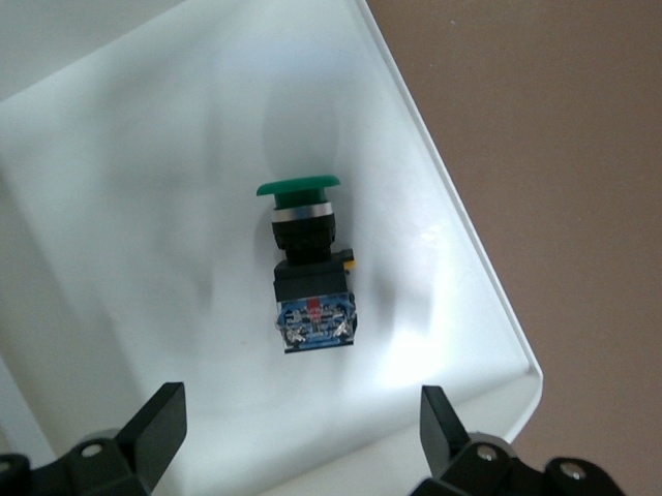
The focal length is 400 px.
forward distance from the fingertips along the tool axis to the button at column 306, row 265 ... 24 millimeters
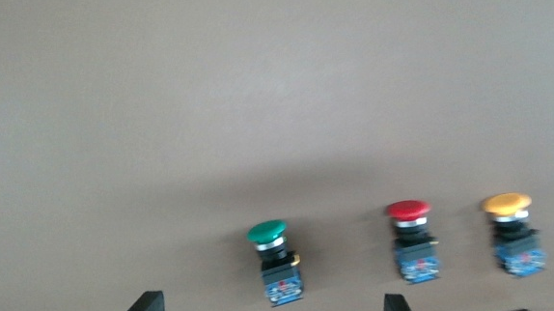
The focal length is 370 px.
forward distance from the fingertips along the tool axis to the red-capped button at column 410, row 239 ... 204 millimeters
